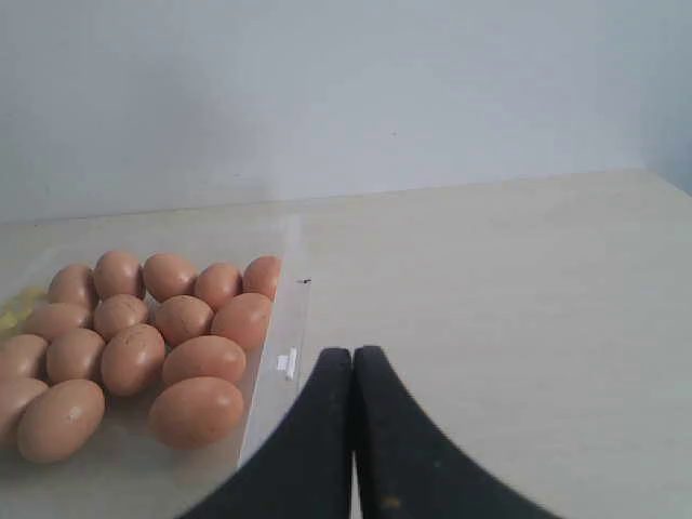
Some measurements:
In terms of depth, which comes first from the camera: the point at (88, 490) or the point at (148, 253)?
the point at (88, 490)

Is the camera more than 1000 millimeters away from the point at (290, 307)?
no

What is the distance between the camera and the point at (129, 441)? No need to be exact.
367 millimeters

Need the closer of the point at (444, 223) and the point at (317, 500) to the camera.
the point at (317, 500)

